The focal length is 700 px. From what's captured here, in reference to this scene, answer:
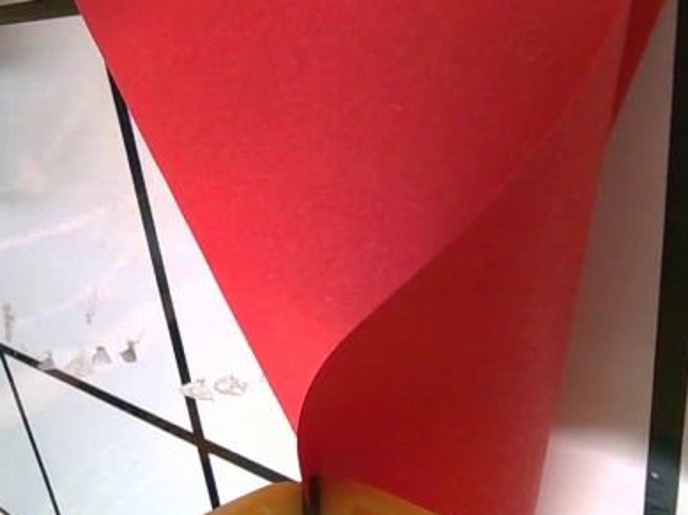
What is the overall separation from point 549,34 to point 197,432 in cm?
12.3

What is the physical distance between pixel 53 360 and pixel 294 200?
126 millimetres

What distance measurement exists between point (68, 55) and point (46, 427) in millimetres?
137

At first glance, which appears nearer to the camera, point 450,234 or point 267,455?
point 450,234

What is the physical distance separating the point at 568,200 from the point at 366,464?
0.039 m

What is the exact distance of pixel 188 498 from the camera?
18.1 centimetres

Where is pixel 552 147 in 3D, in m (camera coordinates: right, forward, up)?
(0.023, 0.080, 0.012)

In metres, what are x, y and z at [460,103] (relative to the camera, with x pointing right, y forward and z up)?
(0.014, 0.087, 0.019)

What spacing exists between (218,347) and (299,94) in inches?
2.54

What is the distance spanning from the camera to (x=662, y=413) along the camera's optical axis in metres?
0.091

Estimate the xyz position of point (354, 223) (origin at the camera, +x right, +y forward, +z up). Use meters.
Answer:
(0.001, 0.104, 0.005)

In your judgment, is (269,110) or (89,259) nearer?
(269,110)

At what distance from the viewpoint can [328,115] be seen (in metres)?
0.099

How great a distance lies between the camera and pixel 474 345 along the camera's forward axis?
81 mm

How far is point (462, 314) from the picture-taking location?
81 mm

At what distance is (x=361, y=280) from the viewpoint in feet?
0.351

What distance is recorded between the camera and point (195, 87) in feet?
0.371

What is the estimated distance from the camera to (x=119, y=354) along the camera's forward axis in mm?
173

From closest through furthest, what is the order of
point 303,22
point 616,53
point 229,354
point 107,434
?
1. point 616,53
2. point 303,22
3. point 229,354
4. point 107,434

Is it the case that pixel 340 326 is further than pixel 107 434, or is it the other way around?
pixel 107 434

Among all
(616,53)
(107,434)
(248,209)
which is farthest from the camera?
(107,434)

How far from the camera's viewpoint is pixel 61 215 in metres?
0.164

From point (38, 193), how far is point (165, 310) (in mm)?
47
